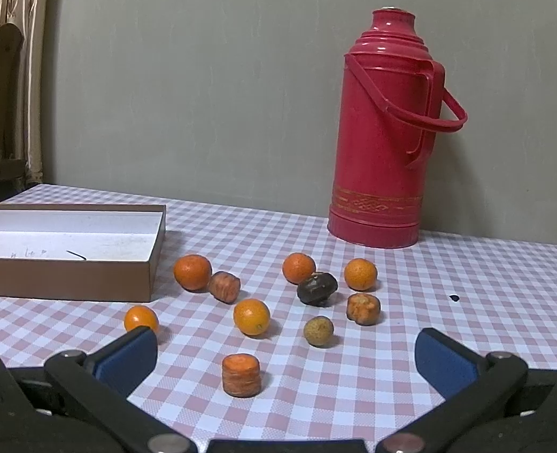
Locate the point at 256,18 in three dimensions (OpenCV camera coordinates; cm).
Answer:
(-4.3, -38.9, 67.1)

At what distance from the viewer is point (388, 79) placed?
1.682 ft

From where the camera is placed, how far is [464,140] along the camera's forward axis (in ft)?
2.138

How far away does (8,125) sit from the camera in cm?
76.6

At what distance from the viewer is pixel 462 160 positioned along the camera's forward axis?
66.2cm

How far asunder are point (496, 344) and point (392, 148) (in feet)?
1.016

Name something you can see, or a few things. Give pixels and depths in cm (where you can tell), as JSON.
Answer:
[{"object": "checked tablecloth", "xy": [511, 301], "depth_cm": 42.2}, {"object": "tall red thermos flask", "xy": [386, 152], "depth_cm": 54.4}, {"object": "shallow brown box", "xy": [46, 253]}, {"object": "dark fruit", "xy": [316, 289], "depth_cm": 39.6}]

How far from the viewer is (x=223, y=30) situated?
2.265ft

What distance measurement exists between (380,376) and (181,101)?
64.7 cm

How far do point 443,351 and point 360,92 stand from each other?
493mm

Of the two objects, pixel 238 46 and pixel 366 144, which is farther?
pixel 238 46

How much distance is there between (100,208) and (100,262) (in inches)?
8.36

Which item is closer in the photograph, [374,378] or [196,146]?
[374,378]

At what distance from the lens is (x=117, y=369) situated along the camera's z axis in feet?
0.330

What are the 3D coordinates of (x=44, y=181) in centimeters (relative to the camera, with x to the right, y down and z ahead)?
(-59.8, -11.7, 88.3)

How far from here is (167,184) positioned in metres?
0.804

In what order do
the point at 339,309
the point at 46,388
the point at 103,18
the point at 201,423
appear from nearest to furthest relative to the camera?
the point at 46,388 → the point at 201,423 → the point at 339,309 → the point at 103,18

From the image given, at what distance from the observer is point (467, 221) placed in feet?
2.260
